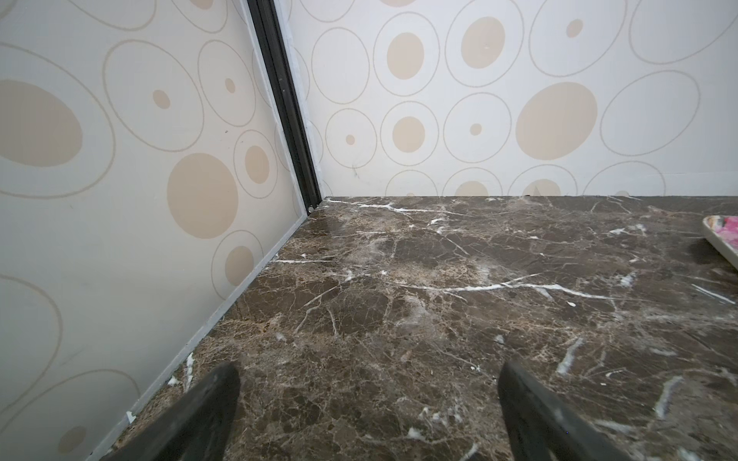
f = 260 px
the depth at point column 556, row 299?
Around 0.252 m
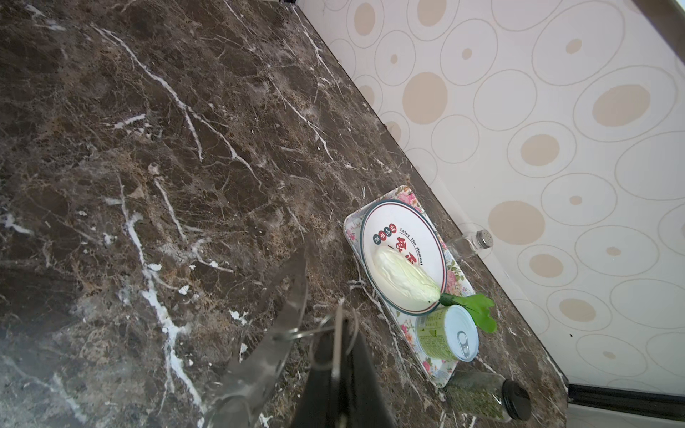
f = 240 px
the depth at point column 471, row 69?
Around 0.472 m
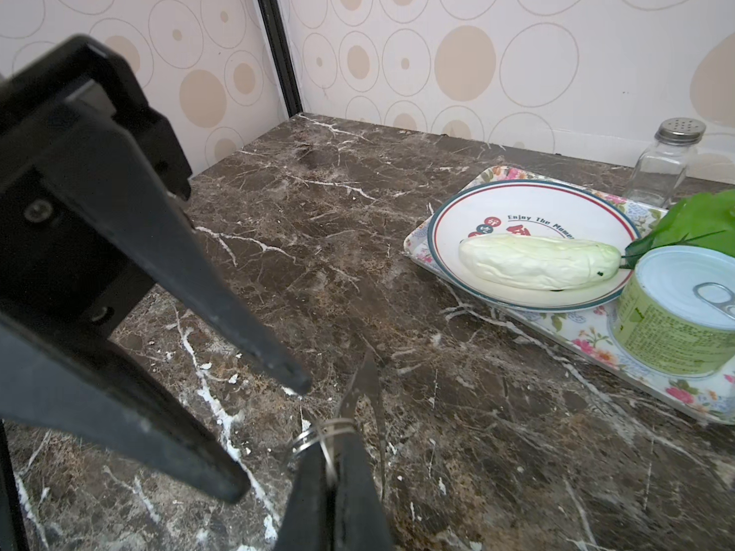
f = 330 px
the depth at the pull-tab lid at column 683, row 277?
Around 0.271 m
